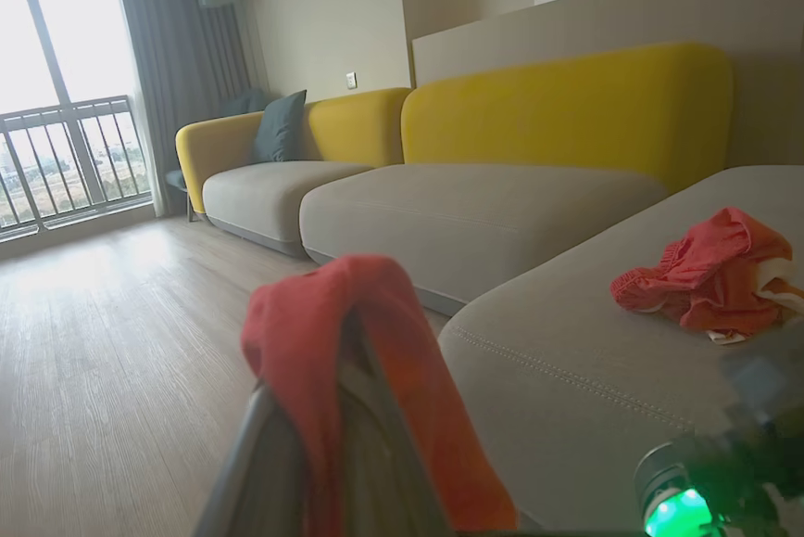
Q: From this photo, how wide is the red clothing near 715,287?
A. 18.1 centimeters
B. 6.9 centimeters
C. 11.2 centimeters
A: C
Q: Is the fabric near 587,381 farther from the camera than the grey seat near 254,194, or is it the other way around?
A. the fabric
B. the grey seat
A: B
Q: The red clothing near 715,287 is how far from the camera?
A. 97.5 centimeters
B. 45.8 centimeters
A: B
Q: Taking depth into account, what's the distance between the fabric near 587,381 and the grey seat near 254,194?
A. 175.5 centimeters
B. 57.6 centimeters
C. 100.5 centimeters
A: A
